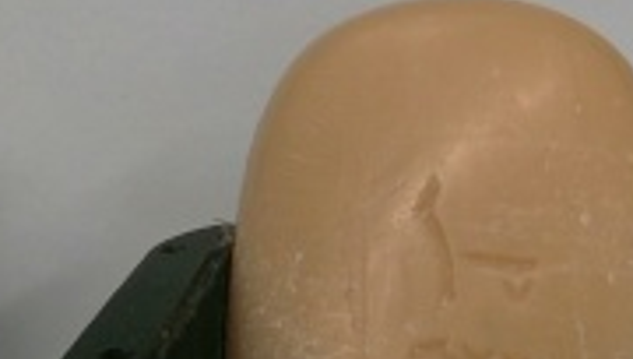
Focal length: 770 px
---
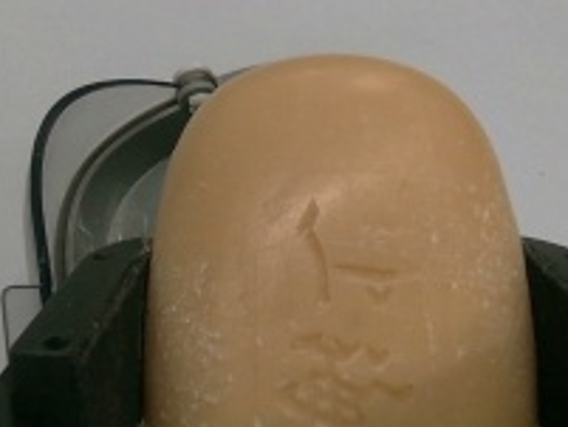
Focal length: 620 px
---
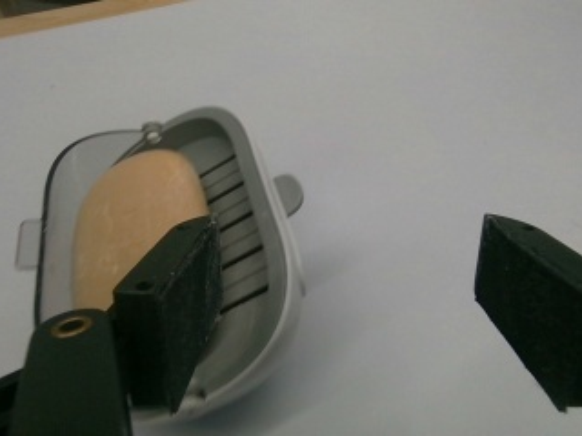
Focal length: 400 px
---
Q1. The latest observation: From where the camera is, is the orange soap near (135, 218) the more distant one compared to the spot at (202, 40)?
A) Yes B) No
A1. B)

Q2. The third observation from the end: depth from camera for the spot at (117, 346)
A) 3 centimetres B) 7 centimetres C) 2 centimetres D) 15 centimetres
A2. B)

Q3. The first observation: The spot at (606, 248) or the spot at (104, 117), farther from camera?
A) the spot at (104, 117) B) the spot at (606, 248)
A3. A)

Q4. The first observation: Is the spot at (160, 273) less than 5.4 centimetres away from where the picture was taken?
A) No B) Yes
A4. A)

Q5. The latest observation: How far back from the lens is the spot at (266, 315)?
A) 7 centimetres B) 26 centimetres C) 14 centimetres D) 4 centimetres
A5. C)

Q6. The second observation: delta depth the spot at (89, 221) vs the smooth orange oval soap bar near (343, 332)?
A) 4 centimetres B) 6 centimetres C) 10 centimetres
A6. B)

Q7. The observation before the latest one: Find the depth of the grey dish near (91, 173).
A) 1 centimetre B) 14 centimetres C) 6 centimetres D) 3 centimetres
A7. B)

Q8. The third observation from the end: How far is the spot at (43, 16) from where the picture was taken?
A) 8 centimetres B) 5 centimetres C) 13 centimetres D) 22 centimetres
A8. D)

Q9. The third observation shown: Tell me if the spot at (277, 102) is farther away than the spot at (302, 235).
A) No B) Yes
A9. B)

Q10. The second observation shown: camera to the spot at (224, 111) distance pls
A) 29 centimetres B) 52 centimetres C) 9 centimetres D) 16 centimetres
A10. C)

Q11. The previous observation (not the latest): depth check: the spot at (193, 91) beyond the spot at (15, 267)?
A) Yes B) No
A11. B)

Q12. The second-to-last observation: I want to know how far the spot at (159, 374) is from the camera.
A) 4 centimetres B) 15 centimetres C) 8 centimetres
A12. C)

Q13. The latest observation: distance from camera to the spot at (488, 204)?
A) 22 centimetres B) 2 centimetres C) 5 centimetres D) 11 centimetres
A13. A)

